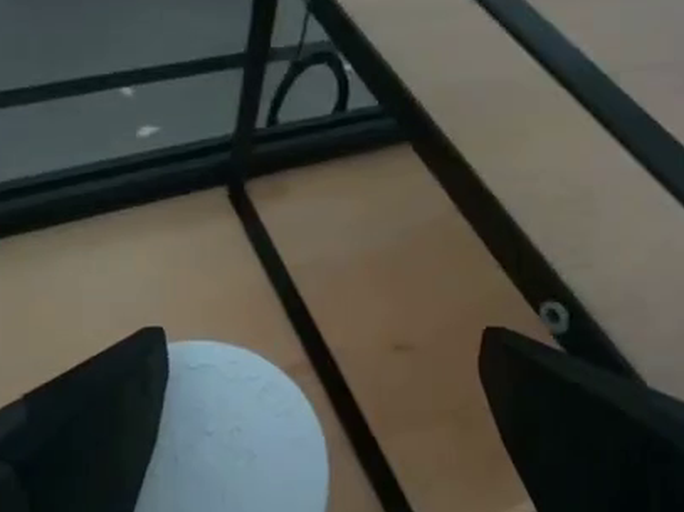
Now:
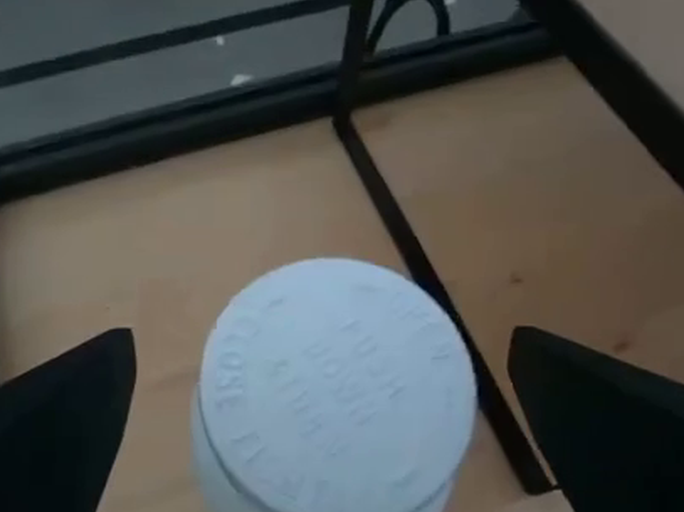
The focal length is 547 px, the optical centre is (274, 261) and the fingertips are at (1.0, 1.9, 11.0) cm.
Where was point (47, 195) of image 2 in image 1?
out of view
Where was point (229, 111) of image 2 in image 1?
[127, 178]
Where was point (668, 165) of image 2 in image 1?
[506, 265]
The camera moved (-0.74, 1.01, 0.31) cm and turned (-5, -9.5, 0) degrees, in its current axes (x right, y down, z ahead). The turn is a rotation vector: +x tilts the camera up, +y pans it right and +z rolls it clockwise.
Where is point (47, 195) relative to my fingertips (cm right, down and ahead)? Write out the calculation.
Same point in image 1: out of view, so can't triangulate
Depth ~ 27.1 cm
Right of the camera = (x - centre x) * depth / focal length = (47 - 274) * 27.1 / 547 = -11.2 cm
Down from the camera = (y - centre y) * depth / focal length = (195 - 261) * 27.1 / 547 = -3.3 cm
Offset = (right, down, depth) - fingertips = (-11.2, -3.3, 27.1) - (1.0, 1.9, 11.0) = (-12.2, -5.2, 16.1) cm
Would closing now pinch that exact spot? no
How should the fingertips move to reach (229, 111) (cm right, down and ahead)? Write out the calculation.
Same point in image 1: (127, 178)
Lens distortion: small
Without the rotation = (127, 178) rotated by (5, 9.5, 0) degrees = (219, 132)
Parallax in y = 132 - 111 = 21 px
Pixels from centre = 132 - 261 = -129 px
Depth = (focal length * move down - pixels from centre * move ahead) / parallax = (547 * 1.01 - (-129) * 0.31) / 21 = (552.47 - (-39.99)) / 21 = 592.46 / 21 = 28.2 cm
Right of the camera = (x - centre x) * depth / focal length = (229 - 274) * 28.2 / 547 = -2.3 cm
Down from the camera = (y - centre y) * depth / focal length = (111 - 261) * 28.2 / 547 = -7.7 cm
Offset = (right, down, depth) - fingertips = (-2.3, -7.7, 28.2) - (1.0, 1.9, 11.0) = (-3.3, -9.6, 17.2) cm
Would closing now pinch that exact spot? no
